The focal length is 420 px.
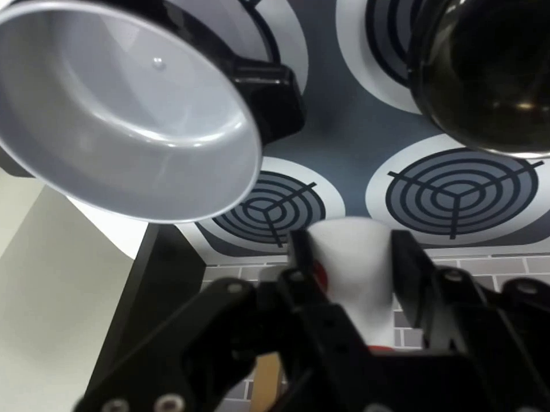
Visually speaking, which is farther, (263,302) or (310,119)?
(310,119)

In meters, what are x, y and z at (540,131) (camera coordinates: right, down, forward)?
(0.114, -0.032, 0.181)

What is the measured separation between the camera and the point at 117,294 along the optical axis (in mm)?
628

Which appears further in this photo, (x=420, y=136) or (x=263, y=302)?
(x=420, y=136)

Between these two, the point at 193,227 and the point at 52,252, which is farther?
the point at 52,252

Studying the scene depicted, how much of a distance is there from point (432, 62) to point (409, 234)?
0.07 meters

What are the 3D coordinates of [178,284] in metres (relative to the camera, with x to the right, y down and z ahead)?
(-0.078, 0.064, 0.341)

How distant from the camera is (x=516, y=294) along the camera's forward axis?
0.12 m

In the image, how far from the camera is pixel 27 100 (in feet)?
0.71

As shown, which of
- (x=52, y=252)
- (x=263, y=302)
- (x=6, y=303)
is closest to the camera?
(x=263, y=302)

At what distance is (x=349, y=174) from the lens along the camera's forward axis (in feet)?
0.89

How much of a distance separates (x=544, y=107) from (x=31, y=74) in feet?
0.77

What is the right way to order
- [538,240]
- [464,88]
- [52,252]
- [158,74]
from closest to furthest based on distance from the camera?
[464,88], [158,74], [538,240], [52,252]

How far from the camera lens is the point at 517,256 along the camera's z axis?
12.21 inches

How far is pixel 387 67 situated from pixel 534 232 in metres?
0.17

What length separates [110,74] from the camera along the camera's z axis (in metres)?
0.23

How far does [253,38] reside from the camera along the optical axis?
0.654 feet

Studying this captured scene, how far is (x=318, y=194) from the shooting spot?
291 mm

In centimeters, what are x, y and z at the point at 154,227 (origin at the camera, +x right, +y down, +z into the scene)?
(-9.2, 1.7, 32.4)

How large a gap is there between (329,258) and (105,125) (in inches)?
6.65

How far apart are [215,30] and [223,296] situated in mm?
133

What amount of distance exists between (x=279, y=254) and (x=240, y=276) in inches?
1.65

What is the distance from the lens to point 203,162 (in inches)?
9.83
